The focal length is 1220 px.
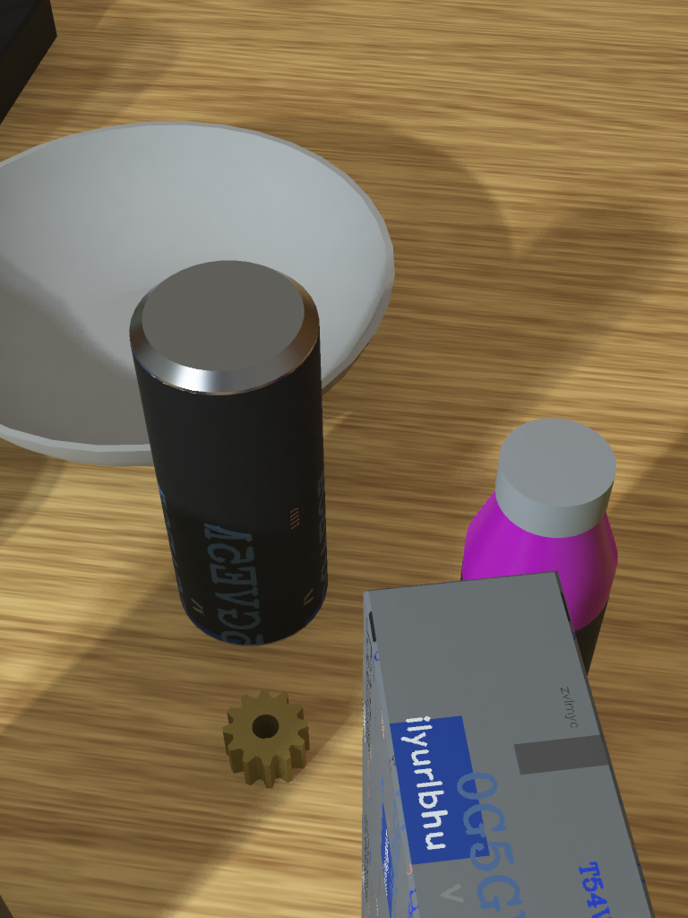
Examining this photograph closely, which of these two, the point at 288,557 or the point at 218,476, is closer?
the point at 218,476

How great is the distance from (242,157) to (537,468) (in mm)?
283

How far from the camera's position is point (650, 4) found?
702 mm

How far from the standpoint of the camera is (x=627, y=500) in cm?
46.6

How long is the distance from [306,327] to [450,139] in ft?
1.033

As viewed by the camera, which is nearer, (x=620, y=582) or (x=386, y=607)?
(x=386, y=607)

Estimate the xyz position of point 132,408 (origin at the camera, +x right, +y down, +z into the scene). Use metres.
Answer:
(-0.085, -0.020, 0.494)

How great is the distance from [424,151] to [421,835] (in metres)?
0.478

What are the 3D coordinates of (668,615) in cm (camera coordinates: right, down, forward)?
(11.5, 5.5, 43.2)

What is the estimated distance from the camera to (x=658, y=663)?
419 mm

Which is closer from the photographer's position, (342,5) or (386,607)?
(386,607)

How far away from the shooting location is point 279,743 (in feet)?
1.260

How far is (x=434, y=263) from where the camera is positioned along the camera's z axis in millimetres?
557

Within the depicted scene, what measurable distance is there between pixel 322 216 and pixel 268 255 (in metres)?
0.031

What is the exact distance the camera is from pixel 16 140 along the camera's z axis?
2.039ft

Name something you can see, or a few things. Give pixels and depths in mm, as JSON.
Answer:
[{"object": "bowl", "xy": [148, 229], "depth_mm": 551}, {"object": "gear", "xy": [262, 749], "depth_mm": 383}]

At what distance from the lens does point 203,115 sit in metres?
0.634

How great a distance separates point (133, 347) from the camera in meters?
0.336
